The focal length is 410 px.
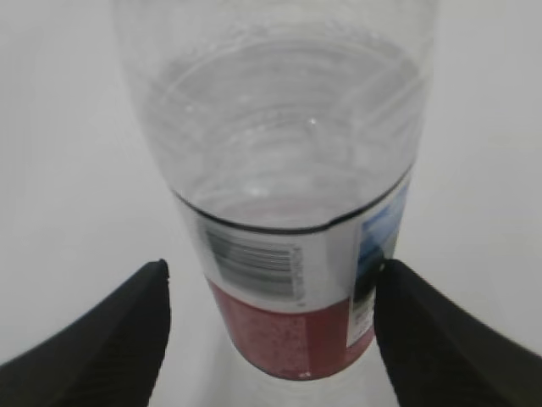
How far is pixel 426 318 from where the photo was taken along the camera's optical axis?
0.288 feet

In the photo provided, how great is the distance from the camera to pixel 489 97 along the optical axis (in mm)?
299

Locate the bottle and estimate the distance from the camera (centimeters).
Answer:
[280, 170], 26.8 centimeters

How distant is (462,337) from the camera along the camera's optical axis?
0.08 meters

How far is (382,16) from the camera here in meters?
0.40

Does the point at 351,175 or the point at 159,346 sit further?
the point at 351,175

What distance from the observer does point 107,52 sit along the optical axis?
39.7cm

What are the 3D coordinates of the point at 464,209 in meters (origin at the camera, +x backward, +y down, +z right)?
(-0.234, 0.012, 0.107)

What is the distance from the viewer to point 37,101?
0.35 metres

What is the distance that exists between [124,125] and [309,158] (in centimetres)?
14.6

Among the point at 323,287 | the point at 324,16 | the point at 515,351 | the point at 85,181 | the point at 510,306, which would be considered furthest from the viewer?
the point at 324,16

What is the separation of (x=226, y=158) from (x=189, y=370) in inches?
5.45

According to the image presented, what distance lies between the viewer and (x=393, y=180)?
0.26 meters

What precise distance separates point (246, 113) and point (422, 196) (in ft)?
0.46

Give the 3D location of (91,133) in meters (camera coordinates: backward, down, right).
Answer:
(-0.314, -0.041, -0.137)

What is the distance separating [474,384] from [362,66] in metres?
0.30

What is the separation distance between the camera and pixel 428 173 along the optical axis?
25.5 cm

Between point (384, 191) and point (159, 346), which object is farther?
point (384, 191)
